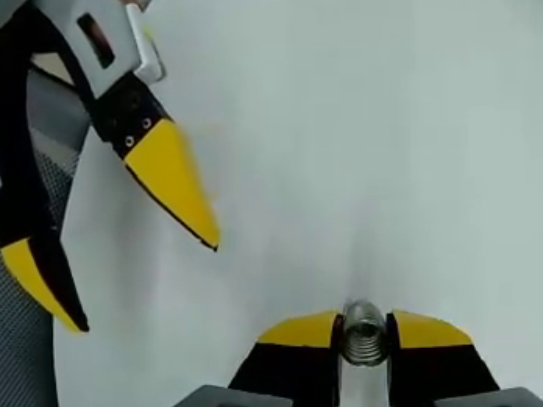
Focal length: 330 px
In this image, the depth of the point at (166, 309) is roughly 19.4 centimetres.
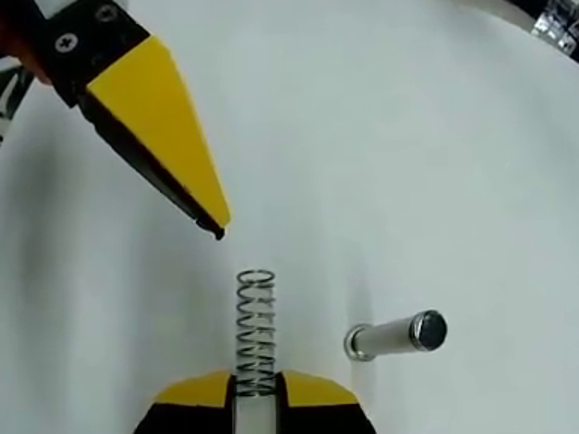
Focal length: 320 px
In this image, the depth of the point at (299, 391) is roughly 9.0 centimetres.
